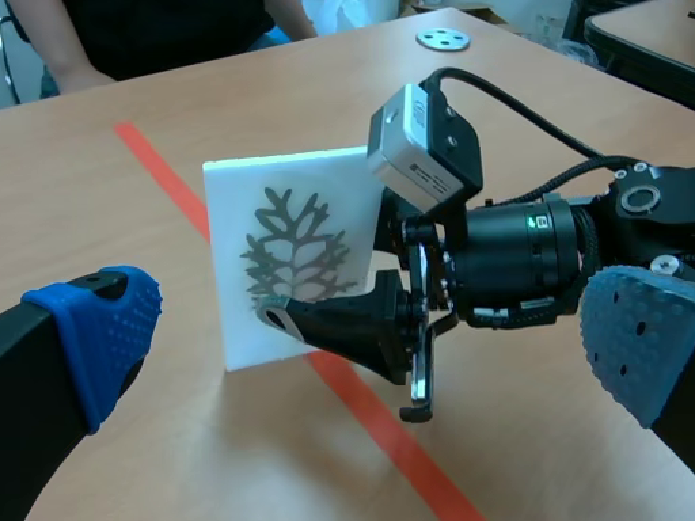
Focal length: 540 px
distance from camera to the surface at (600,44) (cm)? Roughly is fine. 82 centimetres.
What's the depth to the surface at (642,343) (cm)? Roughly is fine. 10 centimetres.
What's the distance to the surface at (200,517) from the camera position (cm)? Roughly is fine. 27 centimetres.
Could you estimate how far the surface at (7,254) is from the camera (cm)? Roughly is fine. 40 centimetres.
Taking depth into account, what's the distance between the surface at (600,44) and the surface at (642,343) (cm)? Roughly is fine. 86 centimetres.
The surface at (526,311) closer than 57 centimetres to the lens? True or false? True.
